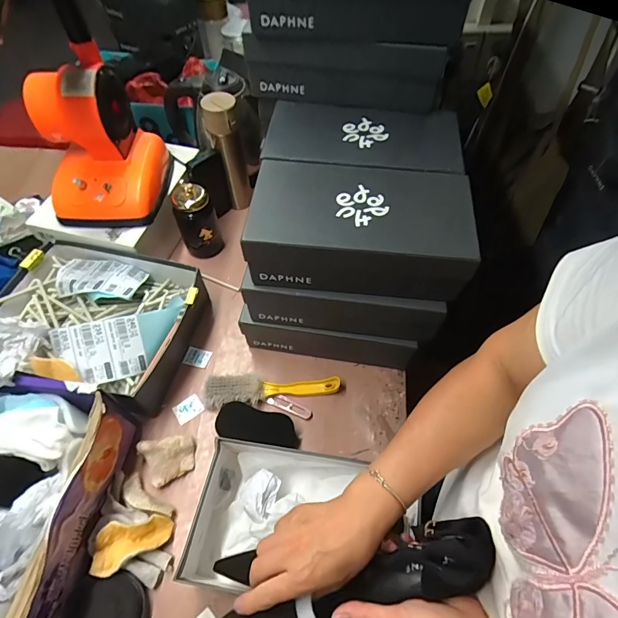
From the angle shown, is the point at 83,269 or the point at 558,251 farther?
the point at 558,251

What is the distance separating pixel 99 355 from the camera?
0.641 m

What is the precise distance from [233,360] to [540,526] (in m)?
0.549

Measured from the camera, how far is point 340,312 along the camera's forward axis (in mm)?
589

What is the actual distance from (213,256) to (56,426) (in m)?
0.440

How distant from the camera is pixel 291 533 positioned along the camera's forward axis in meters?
0.355

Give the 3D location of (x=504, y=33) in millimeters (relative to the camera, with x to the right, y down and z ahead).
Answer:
(381, -534, 771)

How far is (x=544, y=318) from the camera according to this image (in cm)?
31.4

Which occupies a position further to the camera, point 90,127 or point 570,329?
point 90,127

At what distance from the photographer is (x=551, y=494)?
0.238m

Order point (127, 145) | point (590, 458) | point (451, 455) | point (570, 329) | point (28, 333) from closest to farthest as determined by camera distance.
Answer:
point (590, 458) < point (570, 329) < point (451, 455) < point (28, 333) < point (127, 145)

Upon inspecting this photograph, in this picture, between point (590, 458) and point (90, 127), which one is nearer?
point (590, 458)

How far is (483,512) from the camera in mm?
337

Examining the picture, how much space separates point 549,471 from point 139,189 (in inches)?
28.94

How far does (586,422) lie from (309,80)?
612 millimetres

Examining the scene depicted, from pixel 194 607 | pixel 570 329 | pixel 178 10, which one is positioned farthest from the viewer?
pixel 178 10

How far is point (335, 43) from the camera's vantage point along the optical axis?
1.985 ft

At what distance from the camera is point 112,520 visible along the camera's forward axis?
543 mm

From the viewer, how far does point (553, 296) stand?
1.037 feet

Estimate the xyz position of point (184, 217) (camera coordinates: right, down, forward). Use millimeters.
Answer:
(-234, -171, 754)

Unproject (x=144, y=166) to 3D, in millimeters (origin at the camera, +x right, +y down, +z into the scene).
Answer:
(-297, -257, 730)

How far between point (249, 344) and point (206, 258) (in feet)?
0.766

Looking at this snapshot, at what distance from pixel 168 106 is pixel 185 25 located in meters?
0.348
